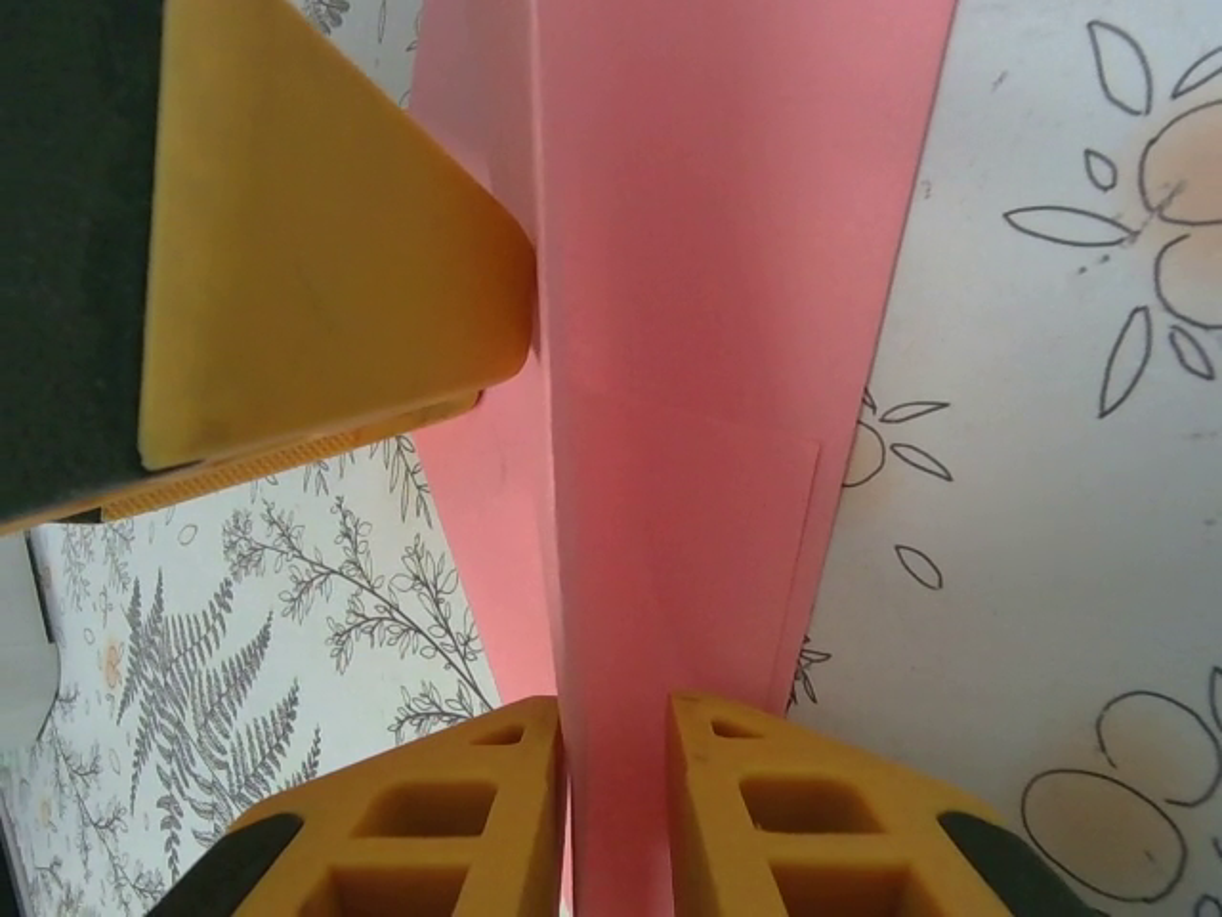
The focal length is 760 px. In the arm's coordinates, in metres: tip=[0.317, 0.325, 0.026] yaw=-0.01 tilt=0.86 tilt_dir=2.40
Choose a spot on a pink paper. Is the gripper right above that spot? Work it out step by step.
Pink paper: at (707, 163)
Going straight down, the gripper lands at: (617, 731)
Error right in the picture ≈ 0.014 m
Error up in the picture ≈ 0.069 m
Picture right, in the arm's axes = (cos(yaw), sin(yaw)) = (cos(-0.01), sin(-0.01)) = (1.000, -0.010)
Picture up, in the arm's axes = (-sin(yaw), cos(yaw)) = (0.010, 1.000)
Move = error right × picture right + error up × picture up = 0.014 × (1.000, -0.010) + 0.069 × (0.010, 1.000) = (0.015, 0.069) m
Target = tip + move = (0.317, 0.325) + (0.015, 0.069) = (0.332, 0.394) m
Distance to move = √(0.015² + 0.069²) = 0.071 m
Lined up (within 0.02 m)? 0.071 ≥ 0.02, so no
